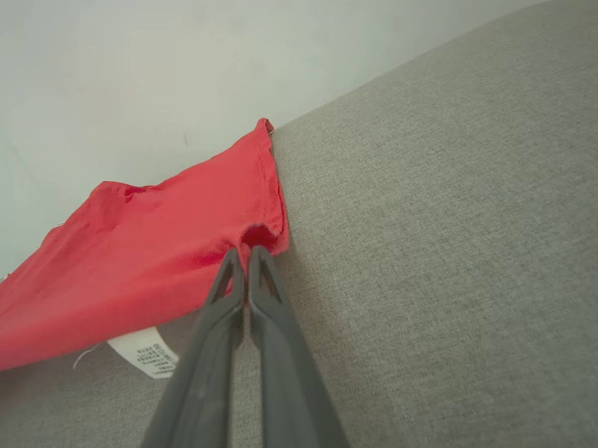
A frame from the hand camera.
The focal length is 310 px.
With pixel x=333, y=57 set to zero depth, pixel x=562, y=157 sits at -30.3cm.
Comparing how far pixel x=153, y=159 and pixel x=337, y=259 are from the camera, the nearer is pixel x=337, y=259.
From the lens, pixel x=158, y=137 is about 49.8cm away.
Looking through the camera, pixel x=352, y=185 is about 21.7cm away.
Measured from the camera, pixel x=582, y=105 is 19.3cm away.
